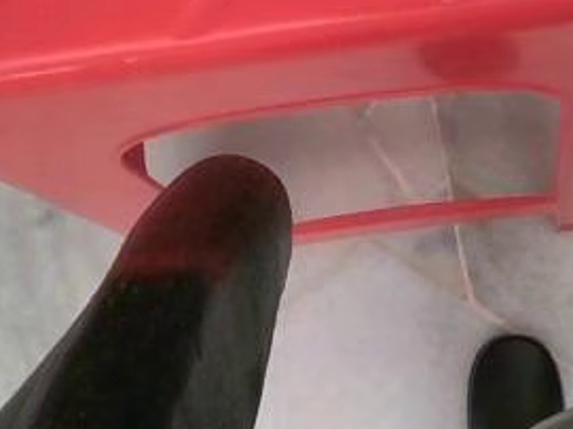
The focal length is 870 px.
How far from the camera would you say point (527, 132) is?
63.5cm

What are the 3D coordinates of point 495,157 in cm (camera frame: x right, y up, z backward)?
(15.8, 4.3, -63.7)

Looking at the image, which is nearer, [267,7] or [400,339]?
[267,7]

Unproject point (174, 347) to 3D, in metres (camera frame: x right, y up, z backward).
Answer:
(-0.009, -0.010, -0.071)

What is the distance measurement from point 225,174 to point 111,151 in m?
0.192

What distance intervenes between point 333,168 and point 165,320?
23.24 inches

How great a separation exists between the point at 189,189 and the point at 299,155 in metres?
0.557

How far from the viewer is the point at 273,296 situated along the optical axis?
0.356ft

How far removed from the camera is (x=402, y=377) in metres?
0.639

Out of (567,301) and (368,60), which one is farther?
(567,301)

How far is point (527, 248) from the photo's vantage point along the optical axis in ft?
2.055

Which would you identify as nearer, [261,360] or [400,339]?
[261,360]

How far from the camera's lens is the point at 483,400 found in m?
0.611

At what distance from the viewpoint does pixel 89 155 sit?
0.982 ft

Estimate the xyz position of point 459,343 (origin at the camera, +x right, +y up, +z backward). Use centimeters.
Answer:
(12.8, -9.5, -63.2)

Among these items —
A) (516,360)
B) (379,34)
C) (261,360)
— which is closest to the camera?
(261,360)

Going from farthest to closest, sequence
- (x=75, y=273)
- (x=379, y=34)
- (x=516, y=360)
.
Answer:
(x=75, y=273) > (x=516, y=360) > (x=379, y=34)

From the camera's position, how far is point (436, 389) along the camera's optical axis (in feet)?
2.079

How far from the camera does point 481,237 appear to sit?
24.93 inches

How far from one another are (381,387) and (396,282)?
7.8 centimetres

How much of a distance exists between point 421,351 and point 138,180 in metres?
0.351

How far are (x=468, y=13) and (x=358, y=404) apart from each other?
0.471 m

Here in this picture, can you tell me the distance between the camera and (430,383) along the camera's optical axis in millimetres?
635
